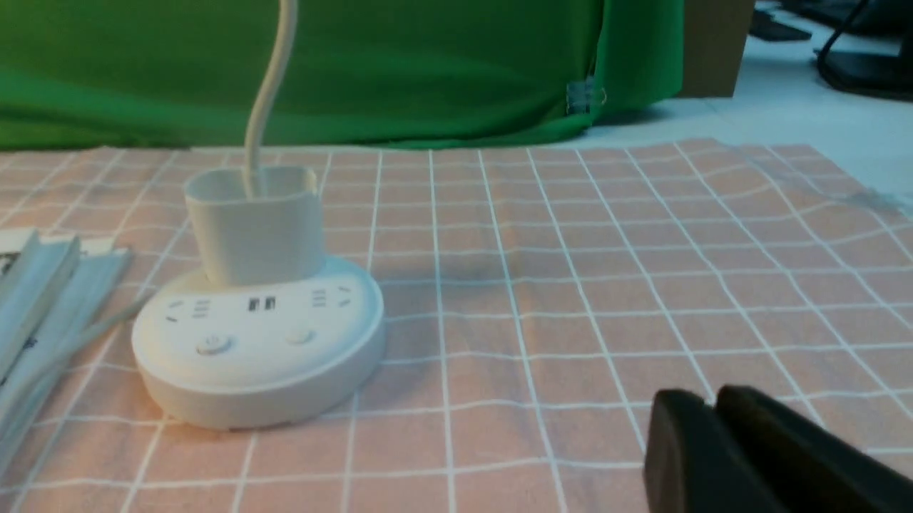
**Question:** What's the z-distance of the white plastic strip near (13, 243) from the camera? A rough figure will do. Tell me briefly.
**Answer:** I'd say 0.38 meters.

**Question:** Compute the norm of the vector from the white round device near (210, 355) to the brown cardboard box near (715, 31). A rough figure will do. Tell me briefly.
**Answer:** It's about 0.63 meters.

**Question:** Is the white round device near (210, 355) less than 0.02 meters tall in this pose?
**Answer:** No.

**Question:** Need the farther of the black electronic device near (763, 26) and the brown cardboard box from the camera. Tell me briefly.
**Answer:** I'd go with the black electronic device.

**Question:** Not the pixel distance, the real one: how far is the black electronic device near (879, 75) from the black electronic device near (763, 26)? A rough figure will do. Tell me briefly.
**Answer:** ~0.28 meters

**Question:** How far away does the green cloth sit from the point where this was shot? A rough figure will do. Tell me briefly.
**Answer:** Maybe 0.60 meters.

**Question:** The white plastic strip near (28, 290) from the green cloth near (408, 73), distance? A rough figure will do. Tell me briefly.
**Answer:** approx 0.36 meters

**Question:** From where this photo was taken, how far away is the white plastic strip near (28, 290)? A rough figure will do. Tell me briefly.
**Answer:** It's 0.37 meters away.

